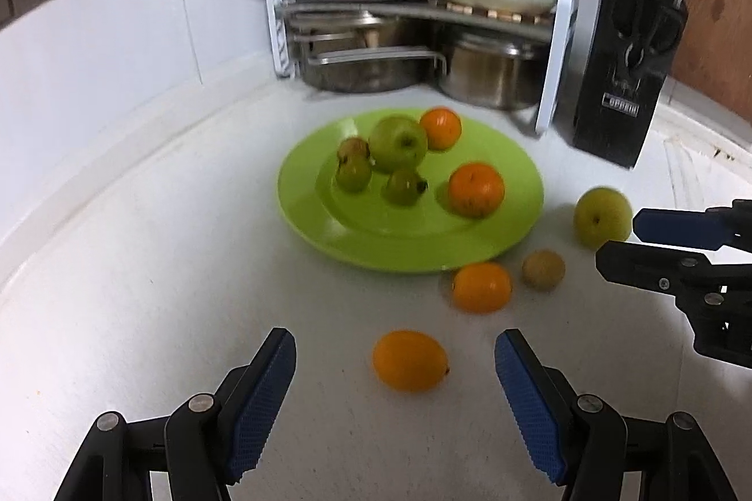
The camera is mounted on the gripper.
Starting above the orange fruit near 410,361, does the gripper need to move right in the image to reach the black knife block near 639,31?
yes

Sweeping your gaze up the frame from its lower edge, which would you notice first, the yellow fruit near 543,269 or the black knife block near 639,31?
the yellow fruit

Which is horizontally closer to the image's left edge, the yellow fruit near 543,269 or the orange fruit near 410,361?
the orange fruit

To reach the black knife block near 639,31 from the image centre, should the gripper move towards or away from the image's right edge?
towards

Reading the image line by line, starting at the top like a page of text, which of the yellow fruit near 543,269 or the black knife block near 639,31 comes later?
the yellow fruit

